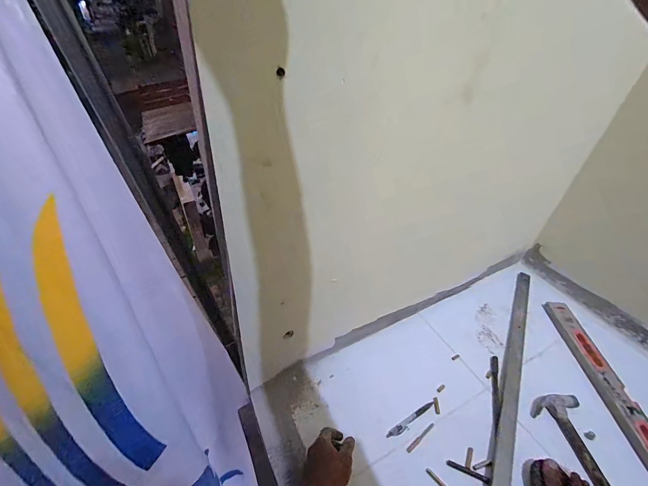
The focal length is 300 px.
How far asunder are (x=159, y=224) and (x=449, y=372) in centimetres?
78.4

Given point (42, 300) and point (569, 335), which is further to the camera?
point (569, 335)

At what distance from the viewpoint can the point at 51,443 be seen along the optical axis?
570 mm

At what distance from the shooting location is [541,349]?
0.856m

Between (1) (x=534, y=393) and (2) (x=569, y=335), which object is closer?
(1) (x=534, y=393)

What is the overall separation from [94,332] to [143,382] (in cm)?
20.7

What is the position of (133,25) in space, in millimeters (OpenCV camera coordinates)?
(-260, -297, 415)

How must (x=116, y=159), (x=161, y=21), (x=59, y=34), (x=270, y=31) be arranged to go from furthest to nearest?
1. (x=116, y=159)
2. (x=161, y=21)
3. (x=59, y=34)
4. (x=270, y=31)

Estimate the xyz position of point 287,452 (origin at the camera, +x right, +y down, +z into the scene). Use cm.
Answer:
(-7.8, 44.3, 64.1)

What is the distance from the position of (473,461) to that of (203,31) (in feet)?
2.848

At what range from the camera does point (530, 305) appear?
0.989m

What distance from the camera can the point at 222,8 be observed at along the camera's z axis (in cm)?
29.1

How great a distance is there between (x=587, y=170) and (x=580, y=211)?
5.19 inches

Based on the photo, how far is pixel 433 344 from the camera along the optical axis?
2.857 feet

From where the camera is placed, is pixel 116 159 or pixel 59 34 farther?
pixel 116 159

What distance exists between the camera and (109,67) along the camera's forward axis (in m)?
0.424

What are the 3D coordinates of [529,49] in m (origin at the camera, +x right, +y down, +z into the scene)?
(0.399, -0.377, 0.591)

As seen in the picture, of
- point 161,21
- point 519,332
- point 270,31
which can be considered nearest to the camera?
point 270,31

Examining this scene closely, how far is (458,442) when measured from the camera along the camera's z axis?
2.218ft

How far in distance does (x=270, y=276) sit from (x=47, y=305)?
0.318m

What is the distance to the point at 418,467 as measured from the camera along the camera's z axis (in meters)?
0.630

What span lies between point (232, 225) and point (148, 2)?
31.8cm

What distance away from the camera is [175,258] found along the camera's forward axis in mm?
653
